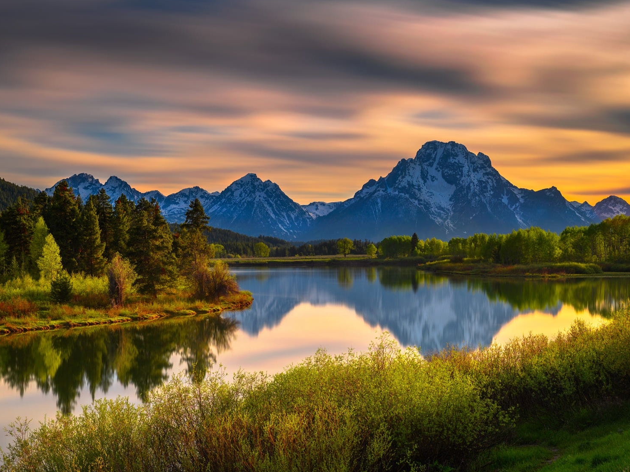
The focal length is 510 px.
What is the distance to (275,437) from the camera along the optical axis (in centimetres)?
1211

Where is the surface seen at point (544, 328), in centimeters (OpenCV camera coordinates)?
(2032, 825, 4443)

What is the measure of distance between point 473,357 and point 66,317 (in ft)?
140

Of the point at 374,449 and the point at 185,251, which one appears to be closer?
the point at 374,449

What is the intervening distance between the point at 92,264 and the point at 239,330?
2745cm

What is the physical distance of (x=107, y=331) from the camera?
1851 inches

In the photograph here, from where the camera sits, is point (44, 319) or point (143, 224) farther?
point (143, 224)

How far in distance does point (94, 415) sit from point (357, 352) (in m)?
25.2

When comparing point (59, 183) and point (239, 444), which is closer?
point (239, 444)

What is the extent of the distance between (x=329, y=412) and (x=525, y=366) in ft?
35.6

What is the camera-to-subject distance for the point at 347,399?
1384 centimetres

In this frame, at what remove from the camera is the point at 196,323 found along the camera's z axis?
52689mm

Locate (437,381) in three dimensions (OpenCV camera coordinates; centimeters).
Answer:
(336, 399, 1379)

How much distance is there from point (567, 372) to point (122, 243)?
64.1 meters

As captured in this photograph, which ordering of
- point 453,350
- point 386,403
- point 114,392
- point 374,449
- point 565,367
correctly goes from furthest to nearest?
1. point 114,392
2. point 453,350
3. point 565,367
4. point 386,403
5. point 374,449

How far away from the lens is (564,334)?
35.0 m

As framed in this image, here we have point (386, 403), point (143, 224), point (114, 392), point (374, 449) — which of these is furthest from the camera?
point (143, 224)

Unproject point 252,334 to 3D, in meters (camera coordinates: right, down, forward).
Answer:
(-5.83, 9.22, 47.46)

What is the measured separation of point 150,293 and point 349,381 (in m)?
54.1

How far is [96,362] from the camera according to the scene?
115ft

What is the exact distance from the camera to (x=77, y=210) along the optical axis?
225 feet

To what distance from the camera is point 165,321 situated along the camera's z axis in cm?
5421

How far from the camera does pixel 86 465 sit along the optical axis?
12.1 meters
